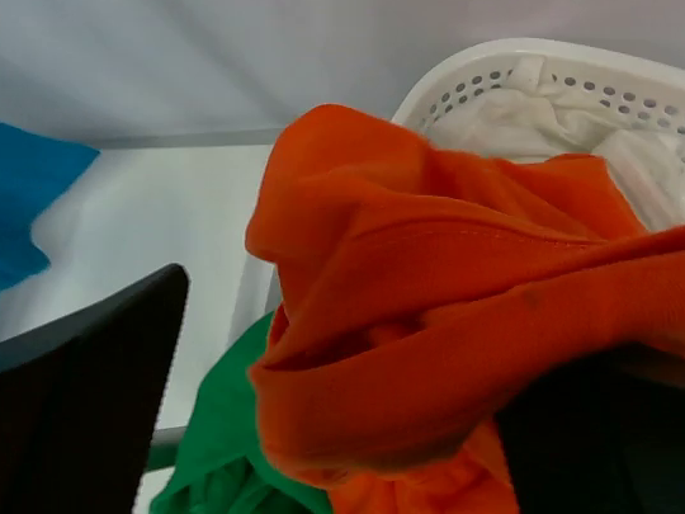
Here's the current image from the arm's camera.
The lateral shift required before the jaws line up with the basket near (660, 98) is 0.194 meters right.
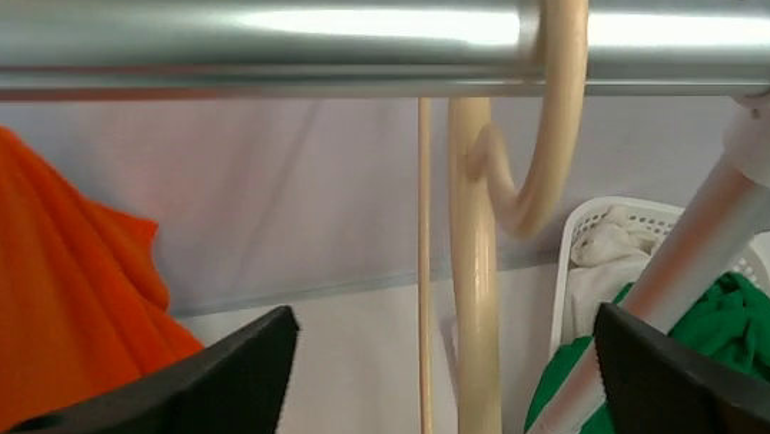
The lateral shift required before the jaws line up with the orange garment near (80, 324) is 0.232 meters left.
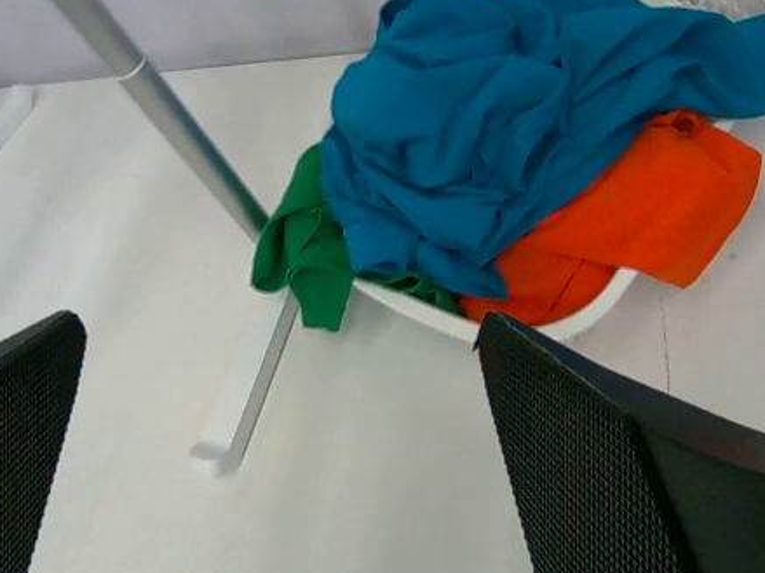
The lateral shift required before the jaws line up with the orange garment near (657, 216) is 0.220 meters right.
